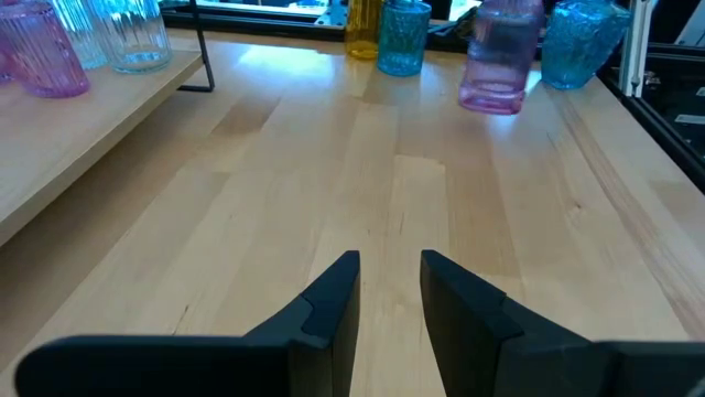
How far left or right should I steer the arm to line up with the ribbed pink vase at <47, 71>?
1) right by 267 mm
2) left by 267 mm
2
What's the along-axis gap between the gripper tips and the ribbed pink vase at <47, 71>?
1) 112 mm
2) 417 mm
3) 216 mm
4) 58 mm
3
In the wrist-mounted camera's picture, how far above or below the tool's aim does the ribbed pink vase at <47, 71> appear?
1) up by 58 mm
2) down by 58 mm
1
